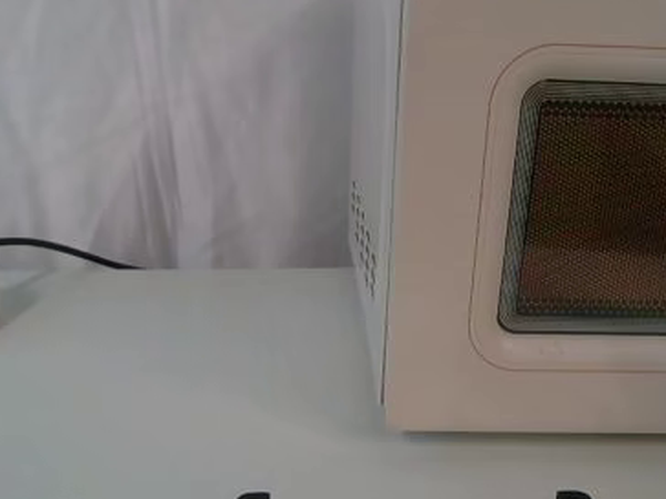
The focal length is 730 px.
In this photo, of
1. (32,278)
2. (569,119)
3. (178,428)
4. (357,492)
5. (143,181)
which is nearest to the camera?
(569,119)

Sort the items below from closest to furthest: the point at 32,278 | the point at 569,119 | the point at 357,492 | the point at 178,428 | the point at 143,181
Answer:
the point at 569,119
the point at 357,492
the point at 178,428
the point at 32,278
the point at 143,181

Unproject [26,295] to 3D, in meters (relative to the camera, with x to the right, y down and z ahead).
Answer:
(-0.237, 0.036, 0.575)

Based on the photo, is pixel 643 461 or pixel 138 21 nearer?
pixel 643 461

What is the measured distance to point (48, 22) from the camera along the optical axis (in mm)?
621

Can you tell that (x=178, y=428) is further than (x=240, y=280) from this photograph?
No

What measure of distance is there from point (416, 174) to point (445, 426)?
140 millimetres

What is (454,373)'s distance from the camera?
369mm

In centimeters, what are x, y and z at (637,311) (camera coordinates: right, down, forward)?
(15.6, 3.2, 36.3)

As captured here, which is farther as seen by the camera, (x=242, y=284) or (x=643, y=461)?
(x=242, y=284)

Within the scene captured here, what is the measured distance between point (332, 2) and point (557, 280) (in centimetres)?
36.9

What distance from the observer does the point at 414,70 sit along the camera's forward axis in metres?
0.311

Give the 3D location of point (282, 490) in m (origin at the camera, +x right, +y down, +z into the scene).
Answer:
(-0.025, 0.119, 0.357)

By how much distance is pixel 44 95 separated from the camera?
641 millimetres

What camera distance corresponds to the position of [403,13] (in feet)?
0.997

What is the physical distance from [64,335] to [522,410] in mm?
319

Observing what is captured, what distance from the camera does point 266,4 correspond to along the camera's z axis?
24.57 inches

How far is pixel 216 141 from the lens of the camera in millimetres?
663

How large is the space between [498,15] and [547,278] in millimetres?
130

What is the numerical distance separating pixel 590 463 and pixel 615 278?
0.101 m

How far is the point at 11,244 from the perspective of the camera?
657 millimetres

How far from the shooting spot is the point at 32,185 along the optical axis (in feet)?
2.193
